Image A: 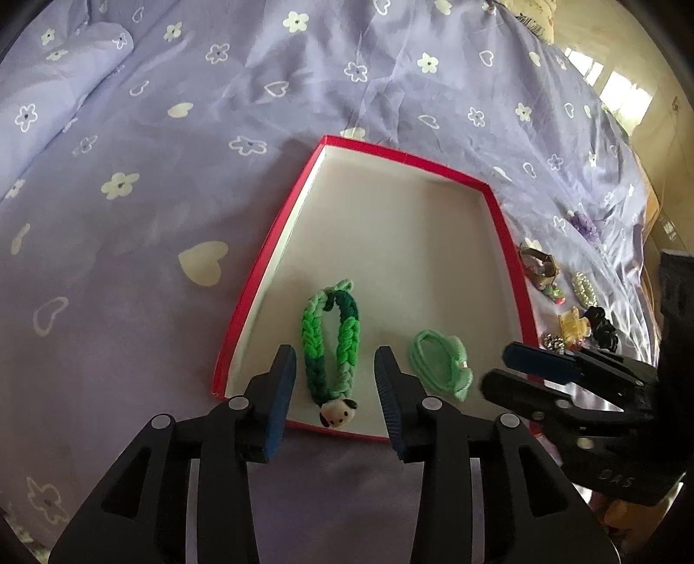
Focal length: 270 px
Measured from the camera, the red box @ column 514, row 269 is 20.8 cm away.
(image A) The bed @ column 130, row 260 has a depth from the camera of 15.7 cm.
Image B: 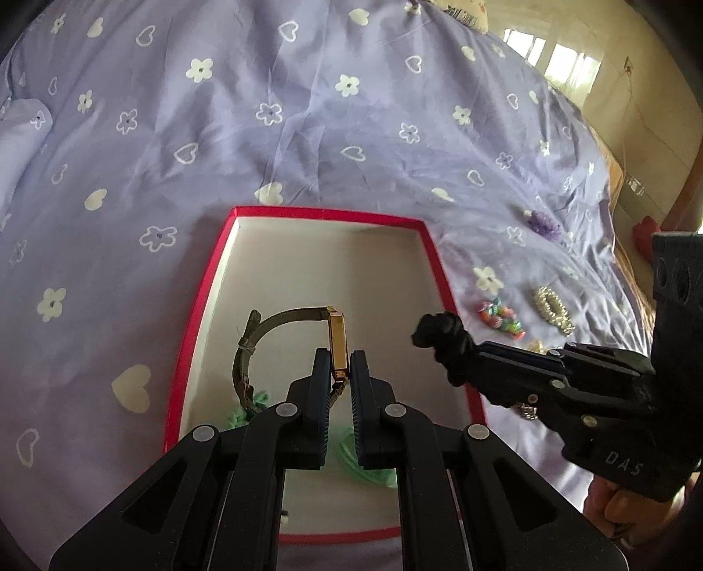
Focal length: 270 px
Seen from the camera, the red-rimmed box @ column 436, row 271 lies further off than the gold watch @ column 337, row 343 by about 12.9 cm.
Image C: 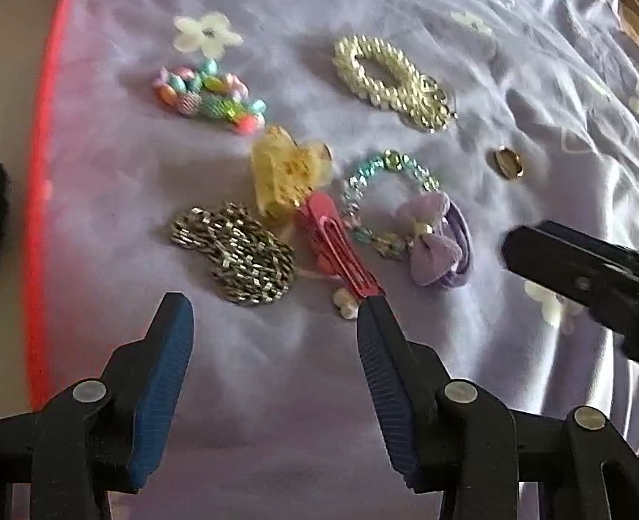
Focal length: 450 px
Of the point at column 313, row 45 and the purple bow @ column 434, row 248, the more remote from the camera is the point at column 313, row 45.
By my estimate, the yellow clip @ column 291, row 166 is 19.7 cm from the camera.
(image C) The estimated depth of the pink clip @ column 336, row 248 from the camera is 20.0 cm.
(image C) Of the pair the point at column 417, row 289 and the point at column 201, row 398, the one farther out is the point at column 417, row 289.
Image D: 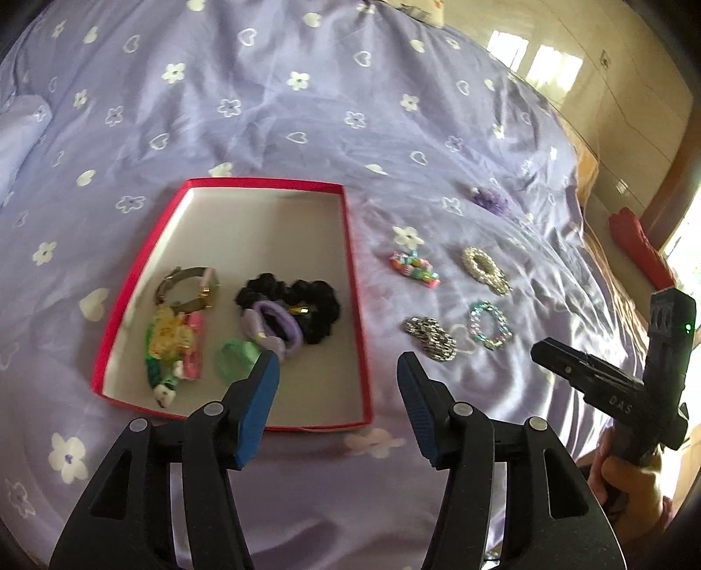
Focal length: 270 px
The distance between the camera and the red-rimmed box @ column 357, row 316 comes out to 21.6 cm.
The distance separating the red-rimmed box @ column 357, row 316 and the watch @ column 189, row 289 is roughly 16.0 cm.
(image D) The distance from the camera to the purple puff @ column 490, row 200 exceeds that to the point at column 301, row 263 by 17.2 cm.
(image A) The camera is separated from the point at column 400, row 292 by 20.0 cm.
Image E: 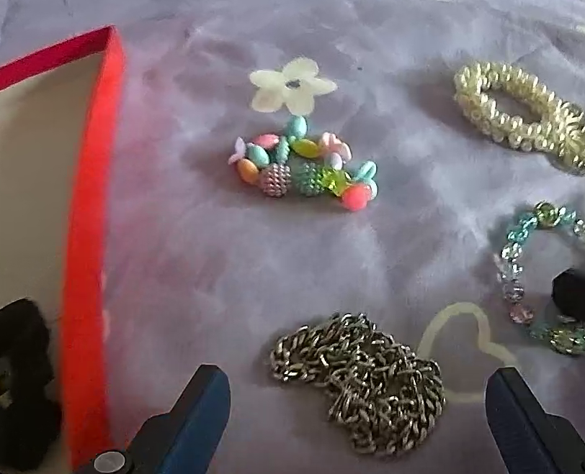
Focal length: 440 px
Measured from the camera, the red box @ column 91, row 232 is 15.3 cm away.
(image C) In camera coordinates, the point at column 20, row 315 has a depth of 14.6 cm.
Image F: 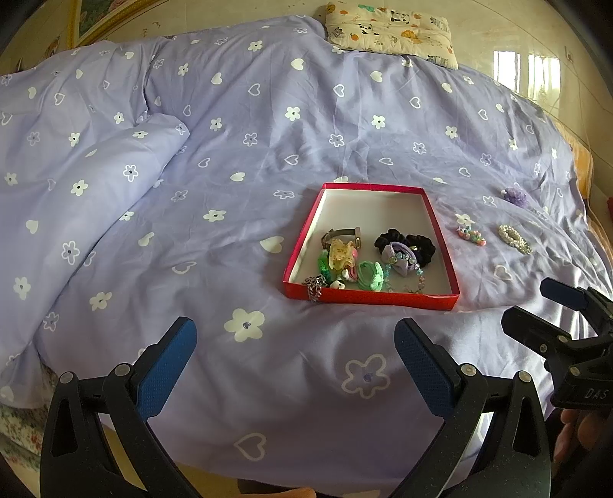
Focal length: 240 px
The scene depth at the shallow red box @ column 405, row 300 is 23.7 cm.
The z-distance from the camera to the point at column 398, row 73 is 51.0 cm.
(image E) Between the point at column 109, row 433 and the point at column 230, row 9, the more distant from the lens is the point at column 230, row 9.
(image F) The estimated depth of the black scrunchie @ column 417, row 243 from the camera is 31.3 cm.
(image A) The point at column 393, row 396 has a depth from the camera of 8.6 cm.
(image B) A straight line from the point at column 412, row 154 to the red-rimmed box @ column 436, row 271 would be 26.5 cm long.
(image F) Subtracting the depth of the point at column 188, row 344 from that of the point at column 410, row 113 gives 45.6 cm.
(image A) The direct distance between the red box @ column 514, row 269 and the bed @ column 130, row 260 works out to 32.3 cm.
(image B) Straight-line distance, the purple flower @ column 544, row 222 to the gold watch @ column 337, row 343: 49.3 cm.
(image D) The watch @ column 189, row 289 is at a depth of 23.0 cm.
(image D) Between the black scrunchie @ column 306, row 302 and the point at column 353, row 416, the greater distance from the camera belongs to the black scrunchie @ column 306, row 302.
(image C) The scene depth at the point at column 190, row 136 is 21.1 cm.
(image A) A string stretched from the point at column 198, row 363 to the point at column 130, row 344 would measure 4.8 cm.
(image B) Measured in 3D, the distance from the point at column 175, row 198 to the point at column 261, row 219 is 11.6 cm.
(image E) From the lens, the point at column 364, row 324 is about 14.2 cm away.
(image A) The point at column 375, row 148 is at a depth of 27.9 cm.
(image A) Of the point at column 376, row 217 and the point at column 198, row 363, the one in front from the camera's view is the point at column 198, row 363.
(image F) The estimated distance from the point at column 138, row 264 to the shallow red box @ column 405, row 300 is 38.7 cm.
